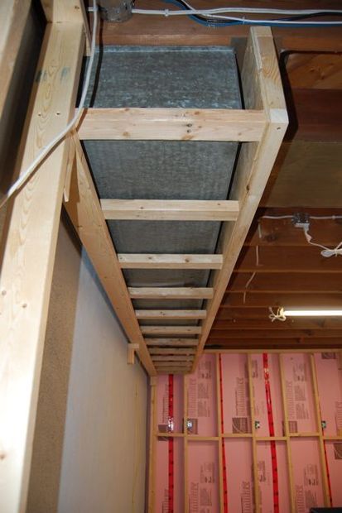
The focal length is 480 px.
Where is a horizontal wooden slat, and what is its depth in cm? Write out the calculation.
Pixel: (172, 123)
Opposite edges: (79, 123), (265, 123)
Apparent size = 265 - 79 = 186 px
Actual size: about 58.0 cm
Depth = focal length * actual size / apparent size = 480 * 58.0 / 186 = 149.7 cm
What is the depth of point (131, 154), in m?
1.719
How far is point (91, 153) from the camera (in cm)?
171.8
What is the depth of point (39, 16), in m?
1.533
